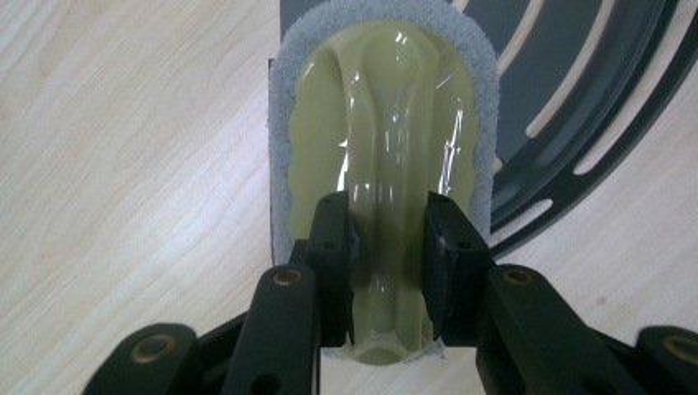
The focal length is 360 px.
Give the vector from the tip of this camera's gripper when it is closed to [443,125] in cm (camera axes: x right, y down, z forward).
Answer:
(1.9, -2.9, -0.5)

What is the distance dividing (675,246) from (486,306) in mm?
246

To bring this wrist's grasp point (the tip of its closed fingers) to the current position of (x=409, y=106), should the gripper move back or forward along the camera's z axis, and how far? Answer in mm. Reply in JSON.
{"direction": "back", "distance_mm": 23}

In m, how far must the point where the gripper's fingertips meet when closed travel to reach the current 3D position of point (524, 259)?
0.157

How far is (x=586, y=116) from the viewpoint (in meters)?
0.213

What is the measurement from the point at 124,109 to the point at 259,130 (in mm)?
75

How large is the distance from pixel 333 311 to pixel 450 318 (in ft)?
0.086

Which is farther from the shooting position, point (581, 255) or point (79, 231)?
point (581, 255)

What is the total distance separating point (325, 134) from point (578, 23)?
19.1 cm

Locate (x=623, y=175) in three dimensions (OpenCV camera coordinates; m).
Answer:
(0.172, -0.014, 0.223)

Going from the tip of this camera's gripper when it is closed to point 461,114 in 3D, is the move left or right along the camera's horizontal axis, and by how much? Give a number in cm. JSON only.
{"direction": "right", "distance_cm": 2.5}

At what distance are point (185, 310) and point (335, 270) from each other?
0.183 m

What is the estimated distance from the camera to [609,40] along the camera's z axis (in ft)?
0.682

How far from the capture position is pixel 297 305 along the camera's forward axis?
64 mm

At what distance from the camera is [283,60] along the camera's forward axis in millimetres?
121

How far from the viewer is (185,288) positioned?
0.715 feet

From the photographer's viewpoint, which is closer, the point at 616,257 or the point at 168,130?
the point at 168,130

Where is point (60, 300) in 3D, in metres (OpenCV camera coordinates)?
(-0.175, 0.062, 0.214)

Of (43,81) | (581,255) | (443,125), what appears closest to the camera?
(443,125)

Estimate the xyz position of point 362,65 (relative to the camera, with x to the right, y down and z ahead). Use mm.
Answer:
(3, -33, 90)

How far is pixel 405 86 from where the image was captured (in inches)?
3.55

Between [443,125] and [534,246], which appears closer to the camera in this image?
[443,125]

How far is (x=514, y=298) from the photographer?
0.066 metres

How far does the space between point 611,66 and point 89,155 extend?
12.11 inches

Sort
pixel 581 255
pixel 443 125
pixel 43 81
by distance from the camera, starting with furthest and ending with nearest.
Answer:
pixel 581 255 → pixel 43 81 → pixel 443 125

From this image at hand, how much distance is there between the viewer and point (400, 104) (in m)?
0.090

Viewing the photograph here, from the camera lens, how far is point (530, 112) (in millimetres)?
212
